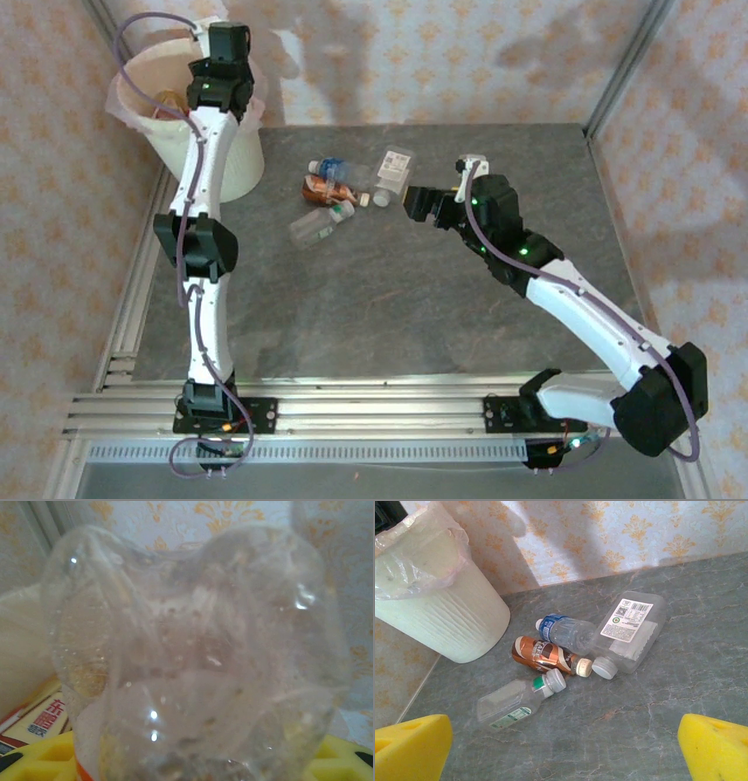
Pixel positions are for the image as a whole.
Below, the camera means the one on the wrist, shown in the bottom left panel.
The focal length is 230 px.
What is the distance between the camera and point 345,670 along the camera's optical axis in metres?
0.231

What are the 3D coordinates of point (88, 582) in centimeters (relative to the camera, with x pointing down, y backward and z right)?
(-5.8, -22.4, -9.4)

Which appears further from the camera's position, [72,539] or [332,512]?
[72,539]

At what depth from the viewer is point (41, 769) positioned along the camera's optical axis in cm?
5.9

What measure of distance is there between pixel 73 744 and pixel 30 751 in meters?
0.011

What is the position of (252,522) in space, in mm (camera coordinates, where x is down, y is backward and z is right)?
(-96, -183, 55)

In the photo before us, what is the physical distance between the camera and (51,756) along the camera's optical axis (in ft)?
0.225

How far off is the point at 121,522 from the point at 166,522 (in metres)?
0.058

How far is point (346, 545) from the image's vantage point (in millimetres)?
162

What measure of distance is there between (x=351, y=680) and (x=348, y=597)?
100 mm

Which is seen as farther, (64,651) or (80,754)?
(64,651)

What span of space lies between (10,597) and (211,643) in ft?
0.600

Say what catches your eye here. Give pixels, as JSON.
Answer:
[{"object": "crushed clear bottle", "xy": [192, 647]}]

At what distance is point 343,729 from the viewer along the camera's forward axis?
0.288m

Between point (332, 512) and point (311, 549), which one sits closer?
point (332, 512)

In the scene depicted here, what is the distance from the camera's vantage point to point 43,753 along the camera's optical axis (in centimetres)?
6.6

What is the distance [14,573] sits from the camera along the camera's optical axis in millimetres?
274

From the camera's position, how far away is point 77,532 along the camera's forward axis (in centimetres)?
28.0
